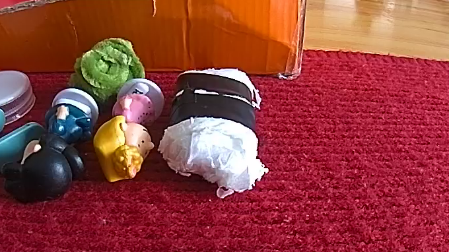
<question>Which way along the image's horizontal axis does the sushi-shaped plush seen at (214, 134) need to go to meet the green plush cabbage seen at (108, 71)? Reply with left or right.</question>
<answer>left</answer>
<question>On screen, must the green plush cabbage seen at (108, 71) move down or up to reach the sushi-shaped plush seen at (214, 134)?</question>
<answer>down</answer>
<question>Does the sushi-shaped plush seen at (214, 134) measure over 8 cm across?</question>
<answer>no</answer>
